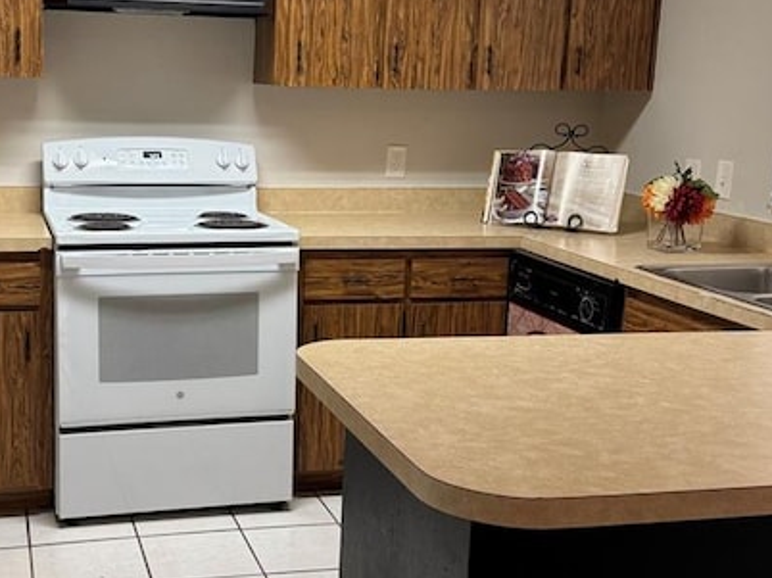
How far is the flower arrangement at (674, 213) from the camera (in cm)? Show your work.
Endpoints: (679, 165), (679, 250)
Actual span ~ 26.6 cm
Apparent span = 250 - 165 = 85 px
Focal length ~ 1120 px
Distance from the camera = focal length * actual span / apparent span = 1120 * 26.6 / 85 = 350.5 cm
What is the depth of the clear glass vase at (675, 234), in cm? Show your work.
Endpoints: (646, 234), (702, 240)
Actual span ~ 18.2 cm
Apparent span = sqrt((702 - 646)**2 + (240 - 234)**2) = 56 px
Distance from the camera = focal length * actual span / apparent span = 1120 * 18.2 / 56 = 364.0 cm
